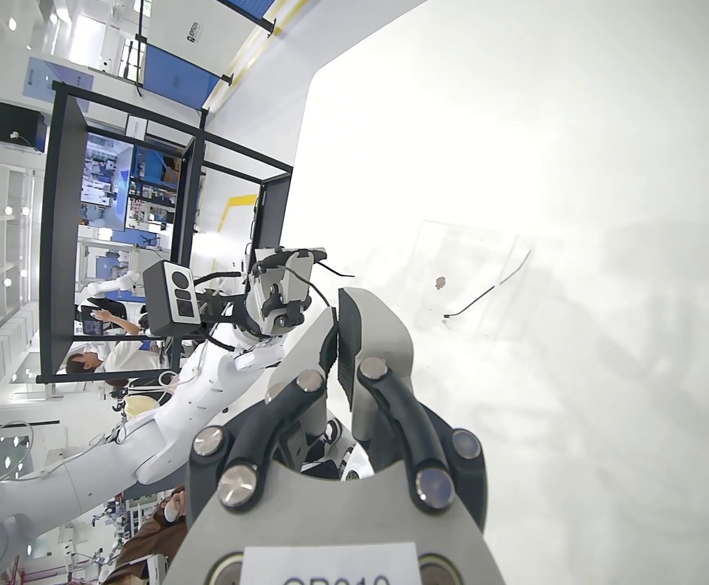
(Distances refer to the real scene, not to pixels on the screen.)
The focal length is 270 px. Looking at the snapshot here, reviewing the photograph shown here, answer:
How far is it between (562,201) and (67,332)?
4.024ft

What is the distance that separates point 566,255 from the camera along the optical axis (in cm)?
21.3

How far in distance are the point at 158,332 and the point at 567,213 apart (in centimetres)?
35.9

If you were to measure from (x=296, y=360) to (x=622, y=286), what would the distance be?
0.236 m

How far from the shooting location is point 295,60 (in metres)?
1.796

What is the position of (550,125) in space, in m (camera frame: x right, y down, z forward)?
(0.174, -0.139, 0.227)

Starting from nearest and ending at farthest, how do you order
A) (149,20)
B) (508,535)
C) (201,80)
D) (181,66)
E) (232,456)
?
1. (232,456)
2. (508,535)
3. (149,20)
4. (181,66)
5. (201,80)

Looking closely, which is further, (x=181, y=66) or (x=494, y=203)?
(x=181, y=66)

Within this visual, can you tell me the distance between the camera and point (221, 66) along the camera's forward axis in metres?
2.523

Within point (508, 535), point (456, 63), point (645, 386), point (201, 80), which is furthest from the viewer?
point (201, 80)

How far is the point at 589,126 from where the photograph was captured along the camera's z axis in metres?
0.205

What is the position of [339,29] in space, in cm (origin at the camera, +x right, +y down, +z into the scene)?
(-7.5, -144.1, 145.5)

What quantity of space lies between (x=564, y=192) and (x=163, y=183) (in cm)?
314.1

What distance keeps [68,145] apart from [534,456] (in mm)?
1101

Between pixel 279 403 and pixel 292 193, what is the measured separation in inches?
21.90

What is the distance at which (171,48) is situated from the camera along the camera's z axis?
2.190 metres

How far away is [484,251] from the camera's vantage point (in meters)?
0.264

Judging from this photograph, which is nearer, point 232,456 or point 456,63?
point 232,456

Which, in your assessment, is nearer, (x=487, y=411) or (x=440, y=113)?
(x=487, y=411)

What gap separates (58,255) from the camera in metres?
0.664

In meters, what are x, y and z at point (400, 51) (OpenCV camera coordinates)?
(0.069, -0.335, 0.375)

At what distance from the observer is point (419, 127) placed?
0.338 metres

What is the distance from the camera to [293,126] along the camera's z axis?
5.629 feet
